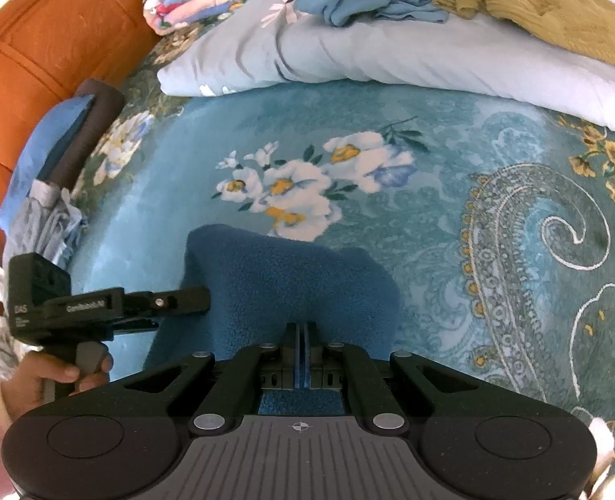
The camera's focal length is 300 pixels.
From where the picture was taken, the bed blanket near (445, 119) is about twenty-seven centimetres away.
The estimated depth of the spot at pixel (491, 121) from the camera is twenty-five centimetres.
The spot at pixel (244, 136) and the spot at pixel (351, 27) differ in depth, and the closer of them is the spot at pixel (351, 27).
